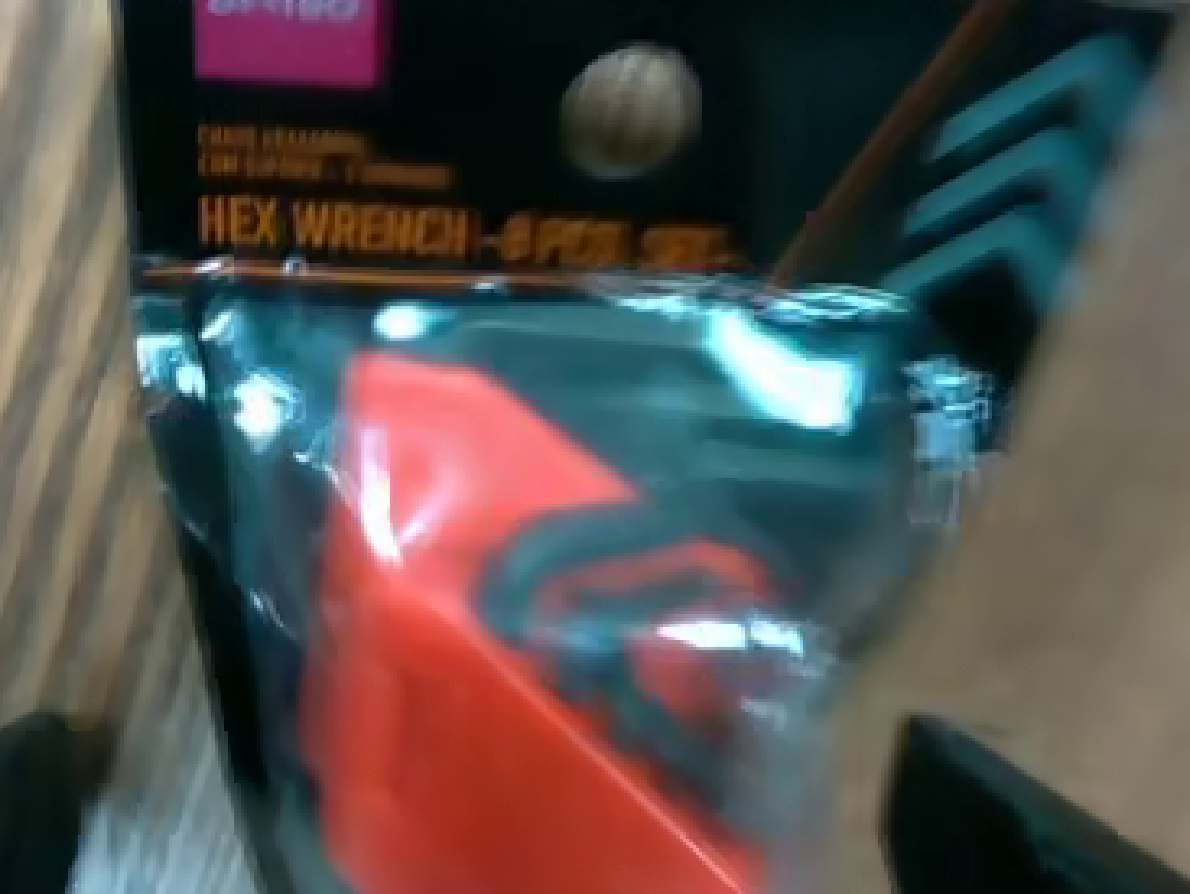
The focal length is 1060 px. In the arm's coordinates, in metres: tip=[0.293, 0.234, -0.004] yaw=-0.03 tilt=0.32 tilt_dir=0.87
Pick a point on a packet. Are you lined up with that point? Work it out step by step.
Packet: pixel (577, 385)
Going straight down, the gripper lands at: (482, 764)
Offset right in the picture ≈ 0.008 m
Offset up in the picture ≈ 0.034 m
Picture right, in the arm's axes = (cos(yaw), sin(yaw)) = (cos(-0.03), sin(-0.03)) = (1.000, -0.030)
Picture up, in the arm's axes = (-sin(yaw), cos(yaw)) = (0.030, 1.000)
Move = offset right × picture right + offset up × picture up = 0.008 × (1.000, -0.030) + 0.034 × (0.030, 1.000) = (0.009, 0.034) m
New position = tip + move = (0.293, 0.234) + (0.009, 0.034) = (0.302, 0.268) m
Length of the move = √(0.009² + 0.034²) = 0.035 m
Lined up (within 0.02 m)? 0.035 ≥ 0.02, so no
